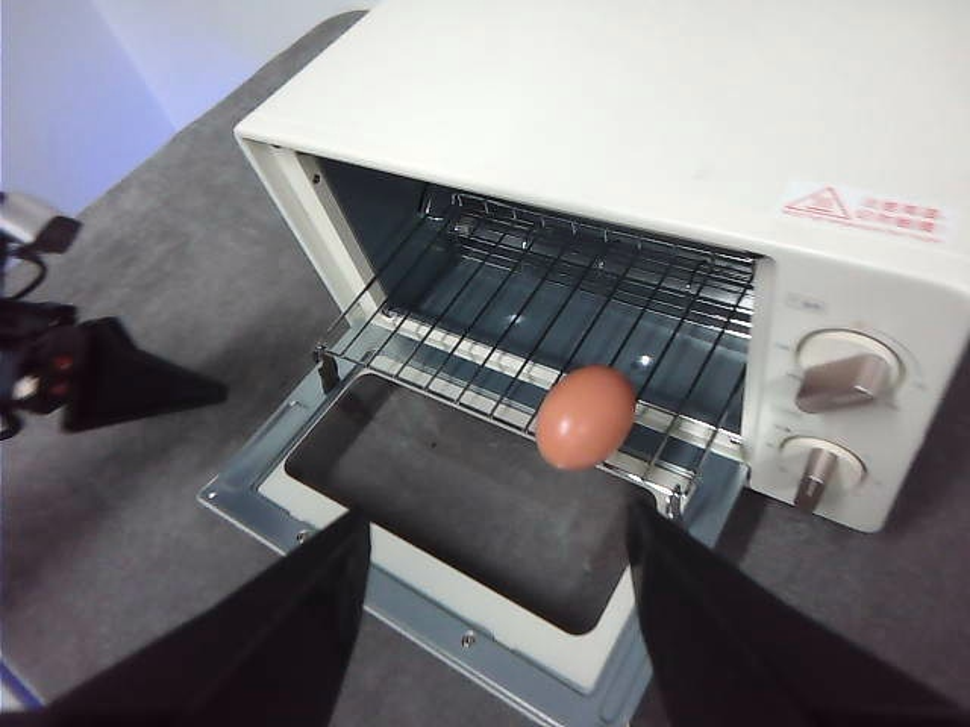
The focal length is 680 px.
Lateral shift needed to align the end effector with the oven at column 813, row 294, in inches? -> 4.4 inches right
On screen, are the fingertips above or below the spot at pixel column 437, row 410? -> below
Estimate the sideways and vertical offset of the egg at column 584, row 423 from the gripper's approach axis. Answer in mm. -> 43 millimetres right, 81 millimetres down
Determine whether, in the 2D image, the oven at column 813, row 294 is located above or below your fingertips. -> above
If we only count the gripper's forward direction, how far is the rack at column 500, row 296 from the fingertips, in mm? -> 388 millimetres
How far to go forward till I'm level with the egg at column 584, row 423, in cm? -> 20.3 centimetres
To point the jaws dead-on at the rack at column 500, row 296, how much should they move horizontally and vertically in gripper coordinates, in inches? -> 0.1 inches right, 2.6 inches down
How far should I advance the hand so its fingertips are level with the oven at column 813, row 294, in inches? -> 5.1 inches
